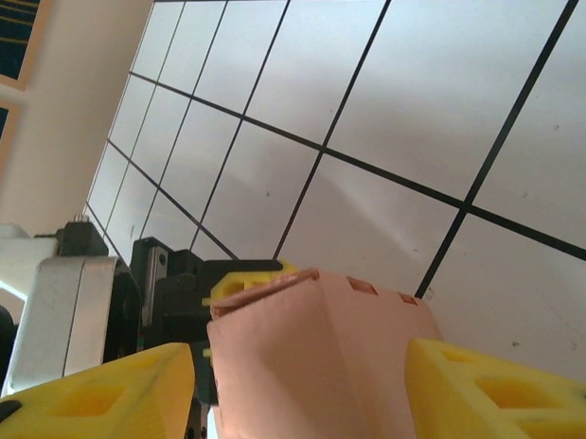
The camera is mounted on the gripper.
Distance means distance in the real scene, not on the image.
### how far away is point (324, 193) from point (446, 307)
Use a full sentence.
The vector from point (446, 307) to point (324, 193) has a length of 3.9 inches.

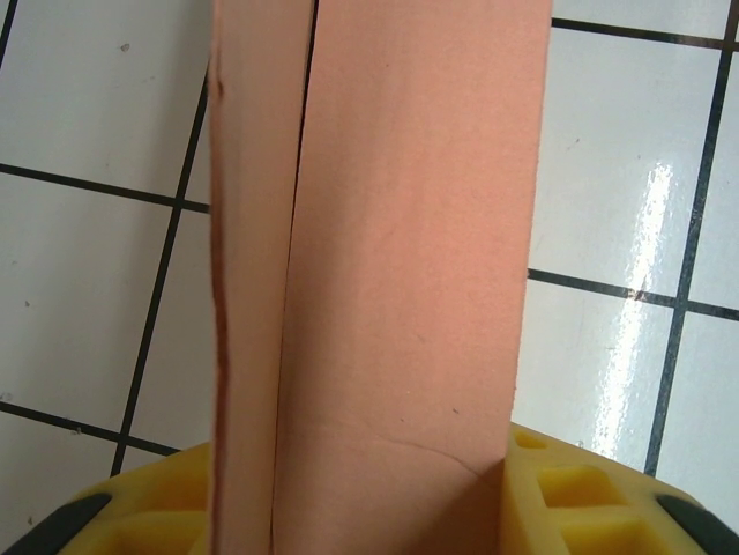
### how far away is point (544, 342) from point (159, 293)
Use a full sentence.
The vector from point (159, 293) to point (544, 342) has a length of 6.1 inches.

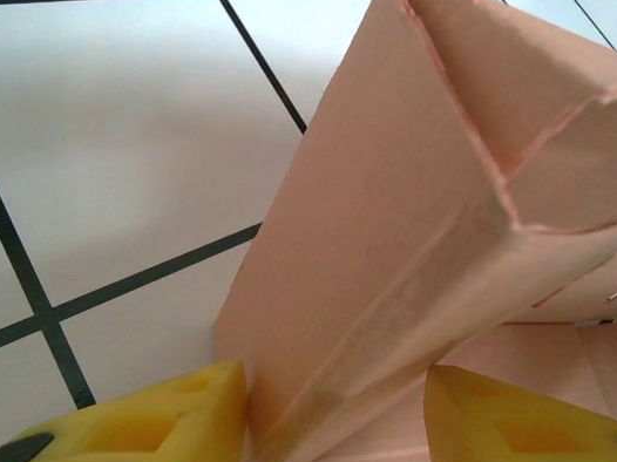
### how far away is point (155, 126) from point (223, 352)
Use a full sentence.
The vector from point (223, 352) to point (155, 126) has a length of 3.0 inches.

